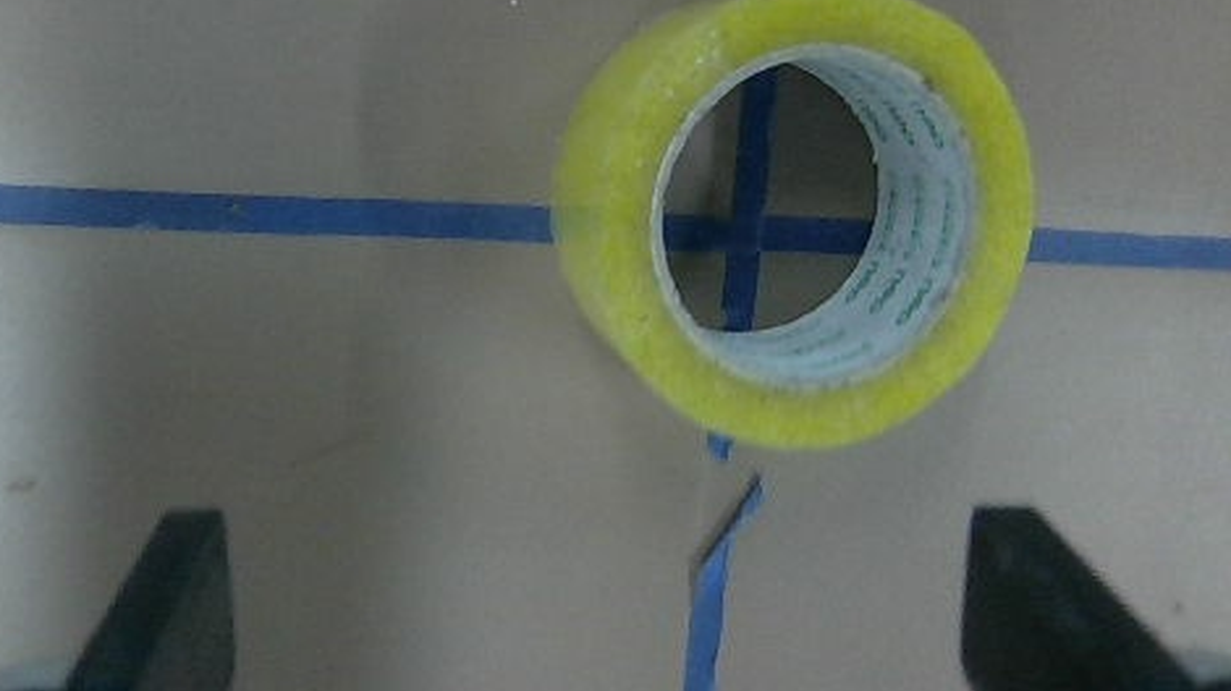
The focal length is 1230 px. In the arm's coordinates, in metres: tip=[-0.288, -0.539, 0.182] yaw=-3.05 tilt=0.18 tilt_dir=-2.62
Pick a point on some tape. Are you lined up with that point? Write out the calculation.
Tape: at (836, 375)
Where the gripper would land: (457, 306)
Error right in the picture: about 0.089 m
Error up in the picture: about -0.013 m
Picture right, in the arm's axes = (cos(yaw), sin(yaw)) = (cos(-3.05), sin(-3.05)) = (-0.996, -0.091)
Picture up, in the arm's axes = (-sin(yaw), cos(yaw)) = (0.091, -0.996)
Move = error right * picture right + error up * picture up = 0.089 * (-0.996, -0.091) + (-0.013) * (0.091, -0.996) = (-0.090, 0.005) m
New position = tip + move = (-0.288, -0.539) + (-0.090, 0.005) = (-0.378, -0.534) m
Length of the move = sqrt((-0.090)^2 + 0.005^2) = 0.090 m
Lined up (within 0.02 m)? 0.090 >= 0.02, so no
